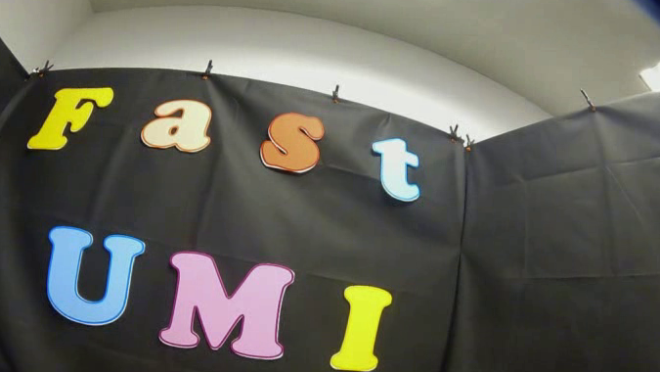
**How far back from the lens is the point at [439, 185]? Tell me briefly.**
The point at [439, 185] appears at a camera distance of 1309 millimetres.

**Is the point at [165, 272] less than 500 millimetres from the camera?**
No.

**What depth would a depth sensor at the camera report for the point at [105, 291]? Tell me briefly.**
The depth of the point at [105, 291] is 721 millimetres.

